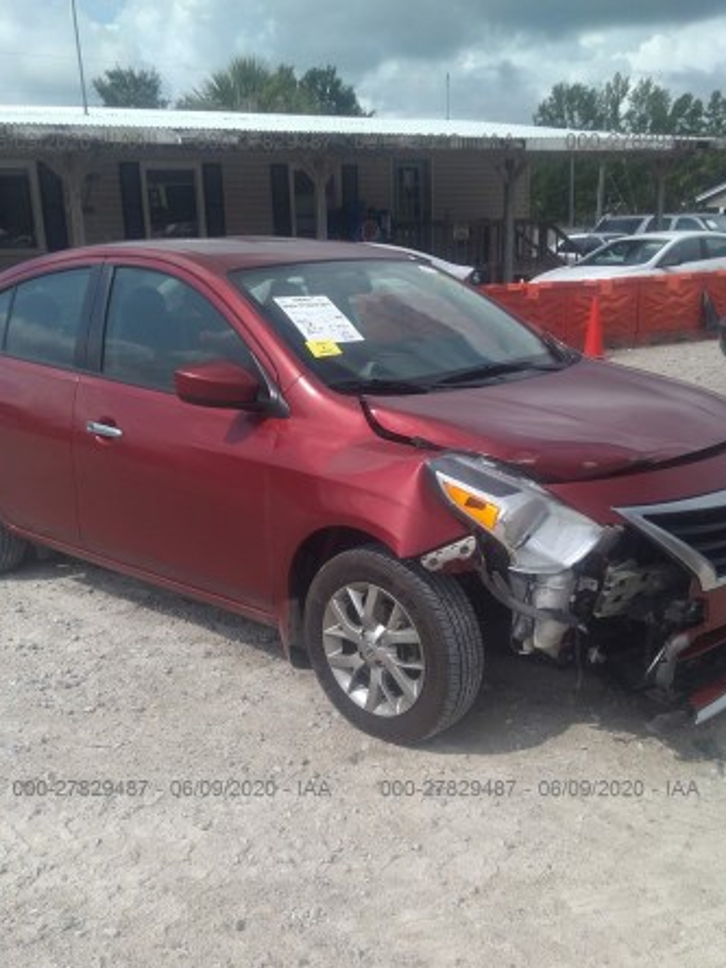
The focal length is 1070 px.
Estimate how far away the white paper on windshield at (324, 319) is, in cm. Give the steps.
Edge pixels: (273, 299), (363, 341)
Real size ~ 38.4 cm
Apparent size = sqrt((363 - 273)**2 + (341 - 299)**2) = 99 px
Distance from the camera = focal length * real size / apparent size = 1070 * 38.4 / 99 = 415.0 cm
